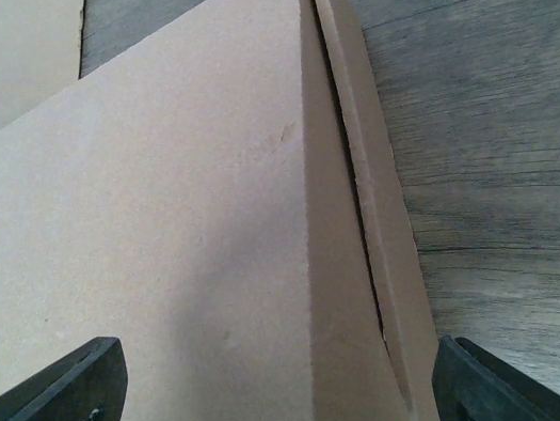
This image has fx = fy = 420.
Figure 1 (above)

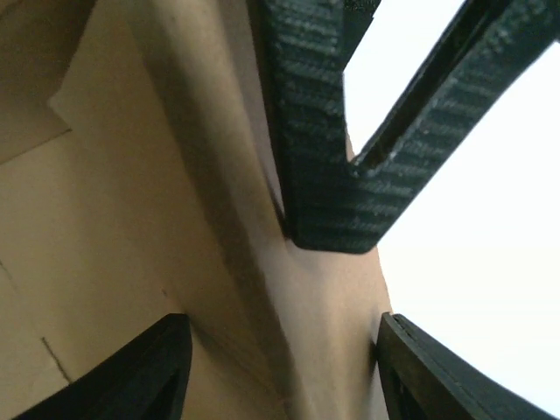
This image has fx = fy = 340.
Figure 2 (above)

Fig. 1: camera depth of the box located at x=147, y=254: 137 millimeters
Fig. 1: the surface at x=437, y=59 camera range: 190 millimeters
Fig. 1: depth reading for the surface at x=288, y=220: 110 millimeters
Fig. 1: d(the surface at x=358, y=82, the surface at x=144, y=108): 87 millimeters
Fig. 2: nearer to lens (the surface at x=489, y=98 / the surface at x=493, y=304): the surface at x=489, y=98
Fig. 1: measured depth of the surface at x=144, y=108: 172 millimeters
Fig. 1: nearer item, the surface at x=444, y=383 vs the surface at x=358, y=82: the surface at x=444, y=383
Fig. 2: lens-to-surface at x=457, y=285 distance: 471 millimeters
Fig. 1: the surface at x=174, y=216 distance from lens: 136 millimeters
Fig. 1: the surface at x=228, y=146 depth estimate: 133 millimeters
